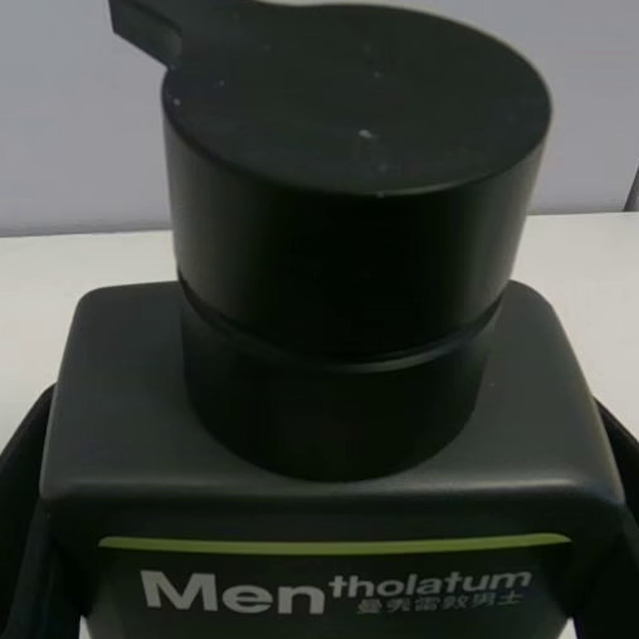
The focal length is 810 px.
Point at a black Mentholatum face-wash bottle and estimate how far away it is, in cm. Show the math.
Pixel: (335, 493)
Opposite edges: (62, 365), (606, 442)
Size in the image = sqrt((606 - 62)^2 + (442 - 365)^2) = 549 px
Actual size ≈ 6.3 cm
Depth = focal length * actual size / size in the image = 810 * 6.3 / 549 = 9.3 cm
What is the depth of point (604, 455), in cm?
8.7
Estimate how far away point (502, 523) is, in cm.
8.6
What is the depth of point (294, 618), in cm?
9.9
